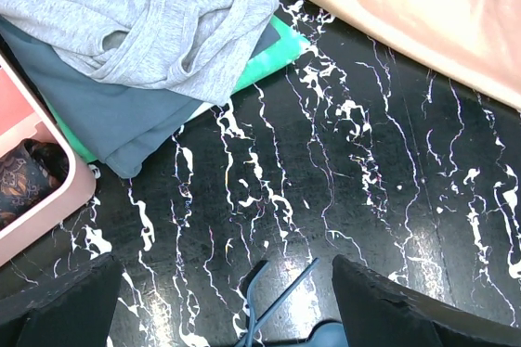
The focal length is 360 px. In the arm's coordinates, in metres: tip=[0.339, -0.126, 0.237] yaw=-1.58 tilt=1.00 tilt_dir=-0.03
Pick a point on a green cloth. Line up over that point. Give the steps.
Green cloth: at (286, 50)
Going straight down, the gripper lands at: (224, 264)
Error right in the picture ~ 0.060 m
Error up in the picture ~ 0.217 m
Picture right, in the arm's axes = (cos(yaw), sin(yaw)) = (cos(-1.58), sin(-1.58)) = (-0.009, -1.000)
Picture up, in the arm's axes = (-sin(yaw), cos(yaw)) = (1.000, -0.009)
Move = error right * picture right + error up * picture up = 0.060 * (-0.009, -1.000) + 0.217 * (1.000, -0.009) = (0.216, -0.062) m
Target = tip + move = (0.339, -0.126) + (0.216, -0.062) = (0.555, -0.188) m
Distance to move = sqrt(0.216**2 + (-0.062)**2) = 0.225 m
Lined up before moving (within 0.02 m)? 0.225 >= 0.02, so no
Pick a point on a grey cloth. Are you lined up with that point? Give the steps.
Grey cloth: at (186, 42)
Going straight down, the gripper lands at: (224, 264)
Error right in the picture ~ -0.039 m
Error up in the picture ~ 0.206 m
Picture right, in the arm's axes = (cos(yaw), sin(yaw)) = (cos(-1.58), sin(-1.58)) = (-0.009, -1.000)
Picture up, in the arm's axes = (-sin(yaw), cos(yaw)) = (1.000, -0.009)
Move = error right * picture right + error up * picture up = -0.039 * (-0.009, -1.000) + 0.206 * (1.000, -0.009) = (0.206, 0.037) m
Target = tip + move = (0.339, -0.126) + (0.206, 0.037) = (0.545, -0.089) m
Distance to move = sqrt(0.206**2 + 0.037**2) = 0.209 m
Lined up (within 0.02 m)? 0.209 >= 0.02, so no
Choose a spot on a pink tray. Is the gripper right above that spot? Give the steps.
Pink tray: at (6, 115)
Going straight down, the gripper lands at: (224, 264)
Error right in the picture ~ -0.218 m
Error up in the picture ~ 0.142 m
Picture right, in the arm's axes = (cos(yaw), sin(yaw)) = (cos(-1.58), sin(-1.58)) = (-0.009, -1.000)
Picture up, in the arm's axes = (-sin(yaw), cos(yaw)) = (1.000, -0.009)
Move = error right * picture right + error up * picture up = -0.218 * (-0.009, -1.000) + 0.142 * (1.000, -0.009) = (0.144, 0.217) m
Target = tip + move = (0.339, -0.126) + (0.144, 0.217) = (0.483, 0.091) m
Distance to move = sqrt(0.144**2 + 0.217**2) = 0.260 m
Lined up (within 0.02 m)? 0.260 >= 0.02, so no
